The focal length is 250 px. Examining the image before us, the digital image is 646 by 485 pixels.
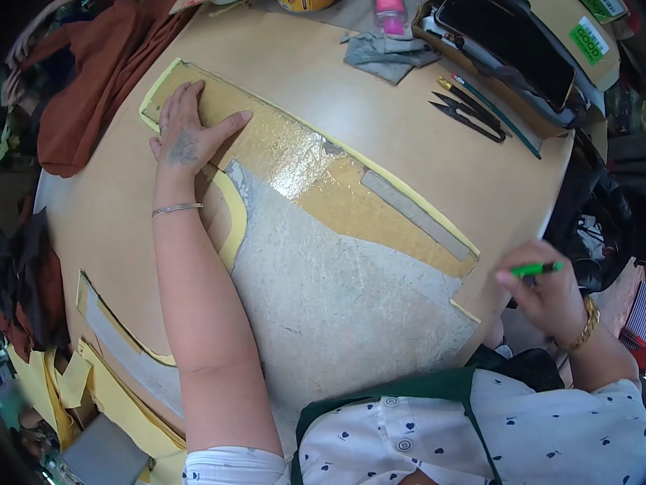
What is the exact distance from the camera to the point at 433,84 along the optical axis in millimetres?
223

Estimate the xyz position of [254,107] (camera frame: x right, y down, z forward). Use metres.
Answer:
(-0.077, -0.148, 0.237)

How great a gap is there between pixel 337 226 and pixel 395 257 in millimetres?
66

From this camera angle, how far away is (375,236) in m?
0.24

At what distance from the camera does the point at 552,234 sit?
9.06 inches

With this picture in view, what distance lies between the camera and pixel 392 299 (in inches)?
9.68

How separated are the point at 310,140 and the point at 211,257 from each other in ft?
0.50

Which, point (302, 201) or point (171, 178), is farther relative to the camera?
point (302, 201)

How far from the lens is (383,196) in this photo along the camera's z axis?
0.24 metres

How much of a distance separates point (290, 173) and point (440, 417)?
264 mm

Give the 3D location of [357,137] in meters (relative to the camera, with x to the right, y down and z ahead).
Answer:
(0.034, -0.109, 0.240)

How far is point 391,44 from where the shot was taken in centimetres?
20.0

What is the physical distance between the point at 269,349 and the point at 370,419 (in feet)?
0.45

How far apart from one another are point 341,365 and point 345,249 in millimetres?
132

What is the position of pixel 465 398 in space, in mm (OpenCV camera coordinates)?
(116, 130, 151)

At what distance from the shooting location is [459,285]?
23.8 centimetres

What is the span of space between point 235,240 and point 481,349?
405 millimetres

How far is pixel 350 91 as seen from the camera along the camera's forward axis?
0.23 m

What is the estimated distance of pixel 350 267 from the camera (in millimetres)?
248

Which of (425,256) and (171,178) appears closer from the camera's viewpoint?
(171,178)
